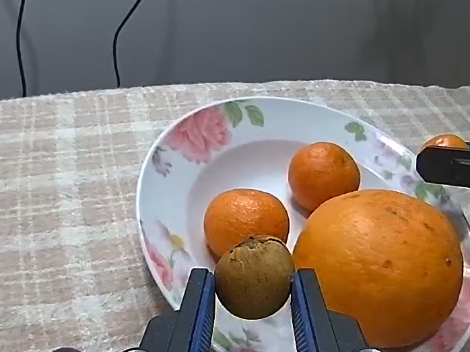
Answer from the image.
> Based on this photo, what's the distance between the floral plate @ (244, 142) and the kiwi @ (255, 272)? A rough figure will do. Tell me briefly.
Close to 13 centimeters.
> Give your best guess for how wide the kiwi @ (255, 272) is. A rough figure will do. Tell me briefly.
Something like 2 centimeters.
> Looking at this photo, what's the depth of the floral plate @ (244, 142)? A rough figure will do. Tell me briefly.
Roughly 24 centimeters from the viewpoint.
